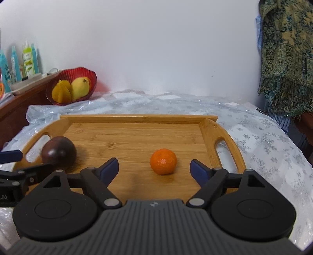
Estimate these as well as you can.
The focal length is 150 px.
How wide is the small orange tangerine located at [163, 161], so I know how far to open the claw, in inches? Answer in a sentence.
For the small orange tangerine located at [163, 161], the width is 1.5 inches.
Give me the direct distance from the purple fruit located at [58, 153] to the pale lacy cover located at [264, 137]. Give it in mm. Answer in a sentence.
The distance from the purple fruit located at [58, 153] to the pale lacy cover located at [264, 137] is 419 millimeters.
